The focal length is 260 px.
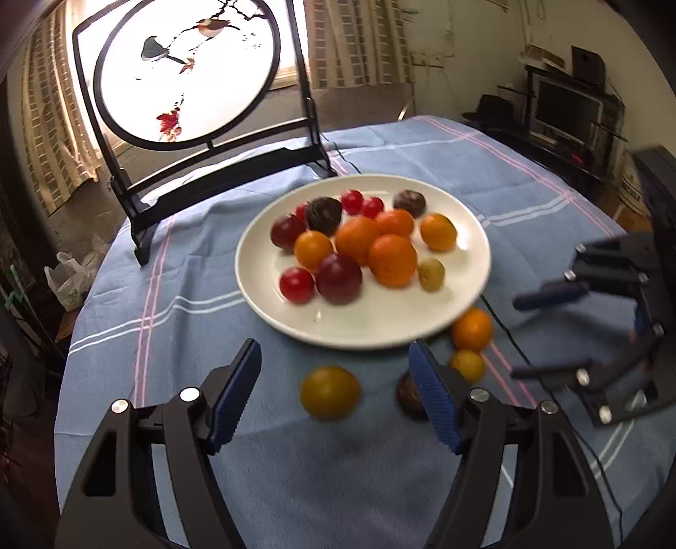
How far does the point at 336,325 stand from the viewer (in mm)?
211

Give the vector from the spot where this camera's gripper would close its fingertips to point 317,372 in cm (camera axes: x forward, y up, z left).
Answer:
(2.9, -2.6, 1.0)

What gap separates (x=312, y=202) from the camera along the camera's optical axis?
0.28 meters

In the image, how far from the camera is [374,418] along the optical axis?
0.525ft

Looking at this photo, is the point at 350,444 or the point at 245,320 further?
the point at 245,320

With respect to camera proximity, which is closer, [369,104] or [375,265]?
[375,265]

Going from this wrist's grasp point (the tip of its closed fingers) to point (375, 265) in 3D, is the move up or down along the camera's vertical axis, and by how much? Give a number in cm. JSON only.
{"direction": "up", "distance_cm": 4.5}

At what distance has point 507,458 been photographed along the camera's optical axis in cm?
11.6

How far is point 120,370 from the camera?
198 millimetres

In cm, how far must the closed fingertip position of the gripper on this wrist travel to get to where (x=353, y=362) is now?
7.2

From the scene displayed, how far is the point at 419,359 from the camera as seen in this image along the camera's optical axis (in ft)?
0.33

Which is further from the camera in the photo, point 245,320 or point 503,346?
point 245,320

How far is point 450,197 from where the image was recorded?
27.6 cm

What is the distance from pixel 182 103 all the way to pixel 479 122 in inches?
49.76

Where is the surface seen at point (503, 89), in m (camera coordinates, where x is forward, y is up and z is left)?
(0.906, 1.031, -0.927)

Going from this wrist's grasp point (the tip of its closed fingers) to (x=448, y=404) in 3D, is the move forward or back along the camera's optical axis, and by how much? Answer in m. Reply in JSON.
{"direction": "back", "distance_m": 0.060}

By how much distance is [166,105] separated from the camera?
0.26 meters

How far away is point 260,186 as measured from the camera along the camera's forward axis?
43.5 cm

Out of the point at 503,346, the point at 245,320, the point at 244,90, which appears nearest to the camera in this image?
the point at 503,346

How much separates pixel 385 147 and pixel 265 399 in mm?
519

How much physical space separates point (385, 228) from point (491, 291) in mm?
120

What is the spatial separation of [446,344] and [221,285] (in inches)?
9.31

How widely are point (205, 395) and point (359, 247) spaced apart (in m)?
0.18

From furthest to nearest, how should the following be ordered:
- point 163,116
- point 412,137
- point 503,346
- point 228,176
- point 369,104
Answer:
point 369,104 > point 412,137 > point 228,176 > point 163,116 > point 503,346

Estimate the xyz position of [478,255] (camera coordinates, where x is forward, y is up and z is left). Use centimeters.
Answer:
(21.8, 2.1, -13.6)

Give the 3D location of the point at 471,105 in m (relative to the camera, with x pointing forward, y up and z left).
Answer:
(1.027, 0.932, -0.740)

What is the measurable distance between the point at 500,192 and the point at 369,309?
311mm
